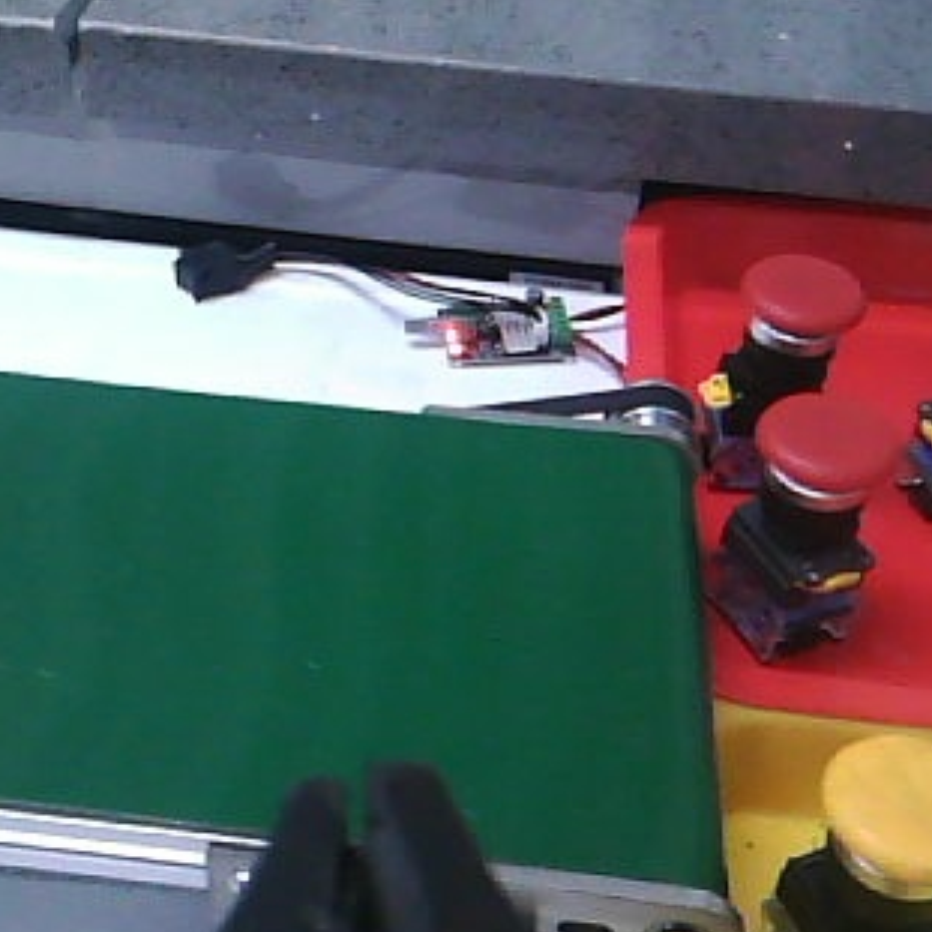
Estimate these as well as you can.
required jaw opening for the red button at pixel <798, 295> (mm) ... 35
